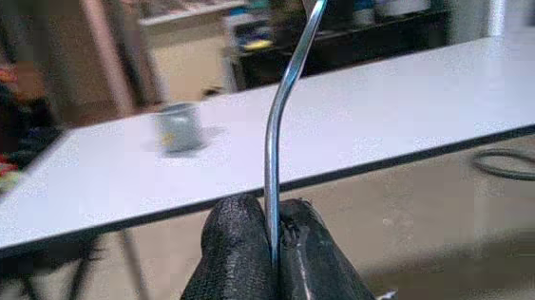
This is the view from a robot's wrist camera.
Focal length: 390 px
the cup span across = 2.8 inches
